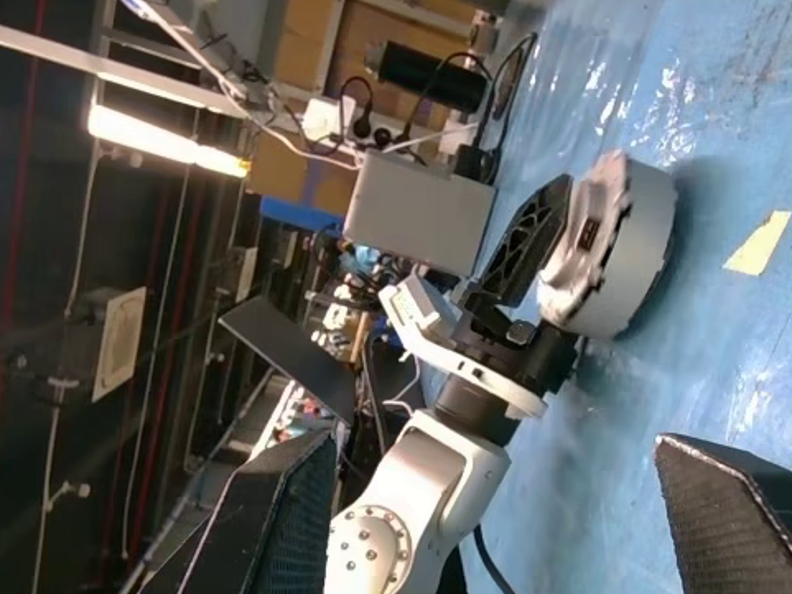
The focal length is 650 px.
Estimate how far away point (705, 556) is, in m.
0.086
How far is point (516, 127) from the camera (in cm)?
76.2
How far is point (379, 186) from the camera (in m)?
0.792
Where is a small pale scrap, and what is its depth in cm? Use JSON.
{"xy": [750, 260], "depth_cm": 23.5}
